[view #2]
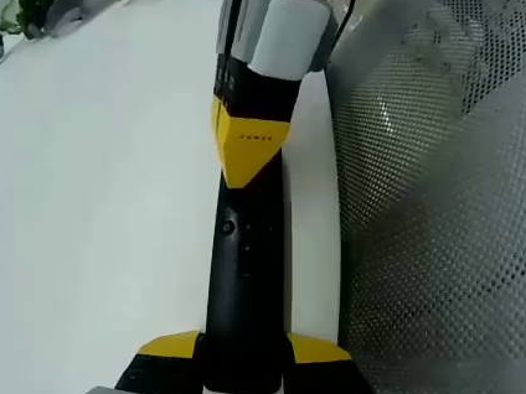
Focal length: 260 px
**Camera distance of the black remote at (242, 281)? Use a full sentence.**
The black remote at (242, 281) appears at a camera distance of 12.4cm.

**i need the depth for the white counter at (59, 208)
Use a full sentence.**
The distance from the camera to the white counter at (59, 208) is 14.9cm.

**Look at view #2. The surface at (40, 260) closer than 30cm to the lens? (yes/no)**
yes

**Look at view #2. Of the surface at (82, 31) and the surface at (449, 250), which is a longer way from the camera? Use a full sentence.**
Of the surface at (82, 31) and the surface at (449, 250), the one sitting further away is the surface at (82, 31).

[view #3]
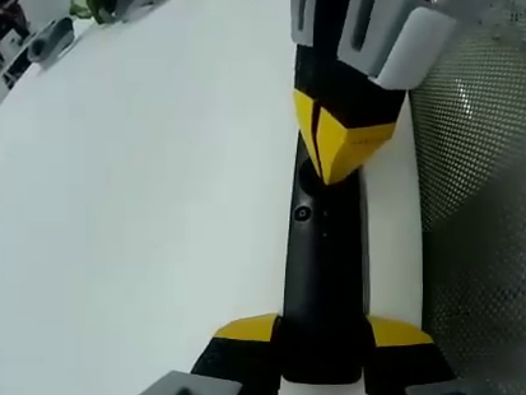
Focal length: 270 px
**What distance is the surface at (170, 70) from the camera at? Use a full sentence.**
The surface at (170, 70) has a depth from the camera of 25.9cm.

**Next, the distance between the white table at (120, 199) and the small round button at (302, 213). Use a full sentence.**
The vector from the white table at (120, 199) to the small round button at (302, 213) has a length of 14.1cm.

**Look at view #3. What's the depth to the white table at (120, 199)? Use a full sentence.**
Seen from the camera, the white table at (120, 199) lies at a depth of 18.8cm.

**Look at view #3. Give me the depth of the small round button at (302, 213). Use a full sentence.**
Along the camera's viewing axis, the small round button at (302, 213) is 13.9cm out.

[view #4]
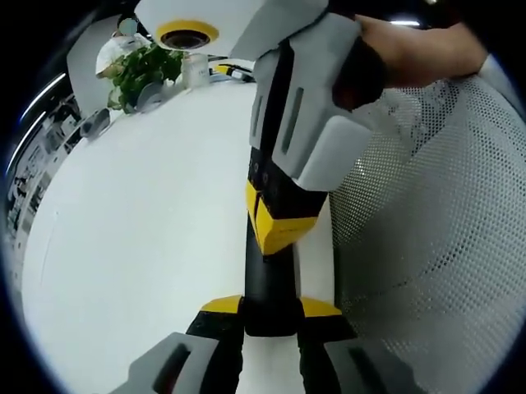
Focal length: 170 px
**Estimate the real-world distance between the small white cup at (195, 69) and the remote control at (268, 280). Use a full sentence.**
The estimated distance from the remote control at (268, 280) to the small white cup at (195, 69) is 60.0cm.

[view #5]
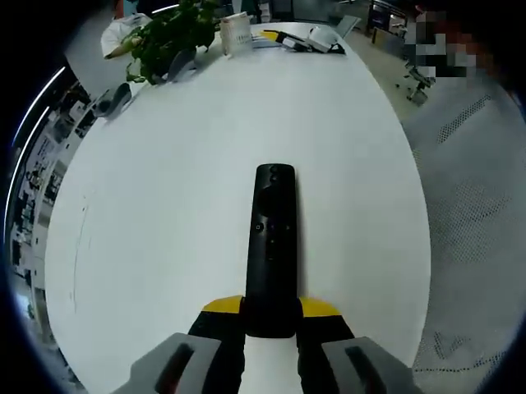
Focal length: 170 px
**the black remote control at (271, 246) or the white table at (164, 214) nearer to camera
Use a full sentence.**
Between the white table at (164, 214) and the black remote control at (271, 246), the nearer to the camera turns out to be the black remote control.

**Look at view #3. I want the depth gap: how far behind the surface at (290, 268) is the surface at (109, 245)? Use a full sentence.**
The depth of the surface at (109, 245) exceeds that of the surface at (290, 268) by 4.2cm.

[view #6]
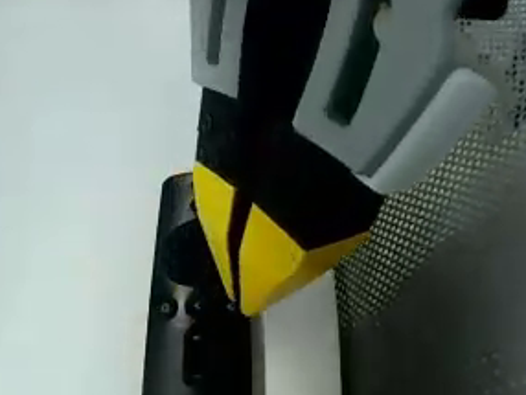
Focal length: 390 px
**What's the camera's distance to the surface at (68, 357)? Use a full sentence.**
The distance between the lens and the surface at (68, 357) is 12.4cm.

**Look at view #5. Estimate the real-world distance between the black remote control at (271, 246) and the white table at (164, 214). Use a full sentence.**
In the real scene, the black remote control at (271, 246) and the white table at (164, 214) are separated by 13.6cm, point to point.

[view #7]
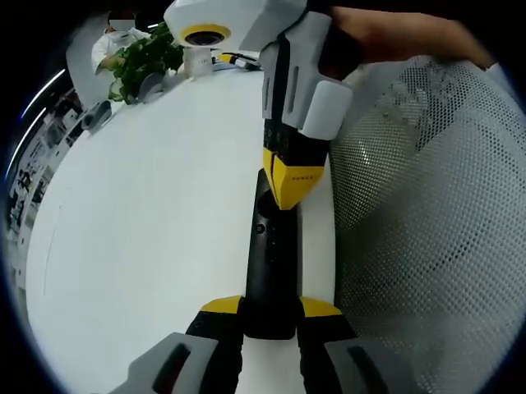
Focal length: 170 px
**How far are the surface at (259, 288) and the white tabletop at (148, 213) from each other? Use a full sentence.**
distance from the surface at (259, 288) to the white tabletop at (148, 213) is roughly 14.7cm

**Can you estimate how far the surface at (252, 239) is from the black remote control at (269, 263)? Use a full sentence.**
The actual distance between the black remote control at (269, 263) and the surface at (252, 239) is close to 2.5cm.

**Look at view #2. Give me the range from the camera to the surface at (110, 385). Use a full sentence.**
The z-distance from the camera to the surface at (110, 385) is 9.7cm.

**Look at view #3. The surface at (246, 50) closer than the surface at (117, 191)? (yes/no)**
no

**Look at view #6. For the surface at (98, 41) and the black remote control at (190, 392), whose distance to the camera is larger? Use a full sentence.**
In terms of distance to the camera, between the surface at (98, 41) and the black remote control at (190, 392) the larger belongs to the surface at (98, 41).

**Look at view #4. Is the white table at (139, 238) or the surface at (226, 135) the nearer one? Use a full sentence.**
Of the white table at (139, 238) and the surface at (226, 135), the lower depth value goes to the white table at (139, 238).

